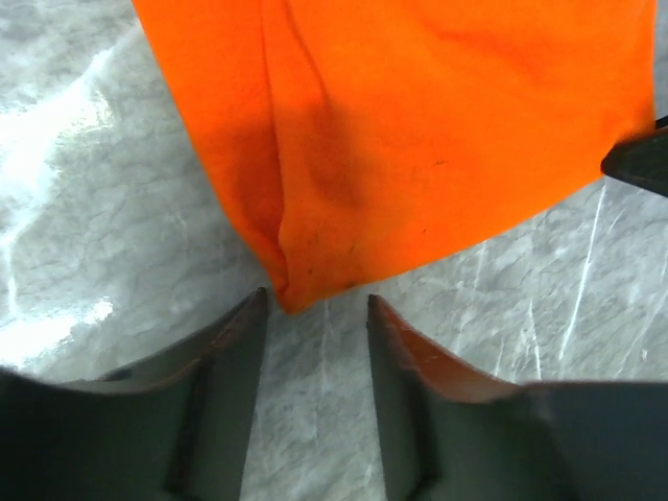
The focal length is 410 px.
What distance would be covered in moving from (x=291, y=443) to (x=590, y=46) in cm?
21.8

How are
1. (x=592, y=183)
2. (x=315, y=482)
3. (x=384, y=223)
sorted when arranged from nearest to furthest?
(x=384, y=223) → (x=315, y=482) → (x=592, y=183)

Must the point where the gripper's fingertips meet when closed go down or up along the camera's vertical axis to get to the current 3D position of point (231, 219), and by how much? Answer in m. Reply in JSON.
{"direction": "up", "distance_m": 0.029}

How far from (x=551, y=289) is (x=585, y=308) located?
0.111 ft

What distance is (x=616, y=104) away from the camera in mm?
195

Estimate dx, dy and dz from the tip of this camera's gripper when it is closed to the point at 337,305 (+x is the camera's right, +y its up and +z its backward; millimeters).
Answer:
(8, -4, -18)

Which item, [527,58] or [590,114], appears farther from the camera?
[590,114]

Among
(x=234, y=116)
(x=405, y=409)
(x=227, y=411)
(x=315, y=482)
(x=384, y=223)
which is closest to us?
(x=405, y=409)

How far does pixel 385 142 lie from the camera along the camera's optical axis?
15.4 centimetres

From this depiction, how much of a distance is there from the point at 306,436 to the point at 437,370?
0.113 m

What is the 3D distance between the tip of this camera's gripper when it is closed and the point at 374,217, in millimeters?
39

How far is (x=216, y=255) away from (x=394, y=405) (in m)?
0.091

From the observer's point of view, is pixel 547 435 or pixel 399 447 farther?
pixel 399 447

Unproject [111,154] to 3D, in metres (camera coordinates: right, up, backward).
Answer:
(-0.068, 0.030, -0.125)

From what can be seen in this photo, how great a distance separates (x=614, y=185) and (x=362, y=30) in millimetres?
170

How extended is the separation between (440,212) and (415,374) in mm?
107

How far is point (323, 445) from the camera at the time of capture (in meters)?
0.178

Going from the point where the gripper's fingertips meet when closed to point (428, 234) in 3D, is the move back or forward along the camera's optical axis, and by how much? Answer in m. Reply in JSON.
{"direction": "forward", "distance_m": 0.023}

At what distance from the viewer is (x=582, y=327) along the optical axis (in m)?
0.236

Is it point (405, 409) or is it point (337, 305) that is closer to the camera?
point (405, 409)

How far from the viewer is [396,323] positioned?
0.112m

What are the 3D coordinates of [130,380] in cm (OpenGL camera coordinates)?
(-3.5, -2.2, -7.1)

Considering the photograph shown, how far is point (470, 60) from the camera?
0.161 m

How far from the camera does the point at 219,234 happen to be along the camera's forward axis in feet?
0.467

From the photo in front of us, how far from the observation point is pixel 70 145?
0.393 ft

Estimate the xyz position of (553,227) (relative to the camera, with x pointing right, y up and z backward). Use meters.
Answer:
(0.114, 0.014, -0.209)

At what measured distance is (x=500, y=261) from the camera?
7.82 inches
